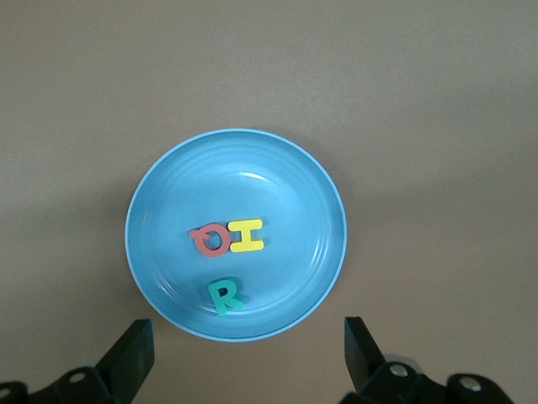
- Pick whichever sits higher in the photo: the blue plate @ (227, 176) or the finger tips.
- the blue plate @ (227, 176)
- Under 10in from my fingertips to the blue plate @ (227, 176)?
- yes
